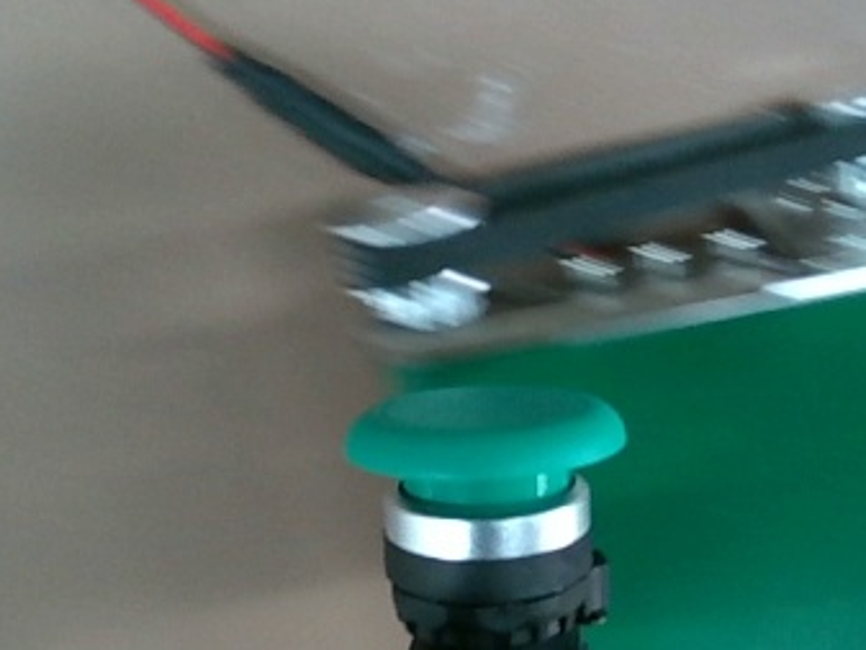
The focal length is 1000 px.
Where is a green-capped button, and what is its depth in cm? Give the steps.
Pixel: (481, 435)
Opposite edges: (348, 448), (623, 448)
Size in pixels = 623 - 348 = 275 px
True size ≈ 3.7 cm
Depth = focal length * true size / size in pixels = 1000 * 3.7 / 275 = 13.5 cm
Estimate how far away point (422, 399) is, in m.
0.145
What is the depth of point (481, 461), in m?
0.126
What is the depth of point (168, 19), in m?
0.227
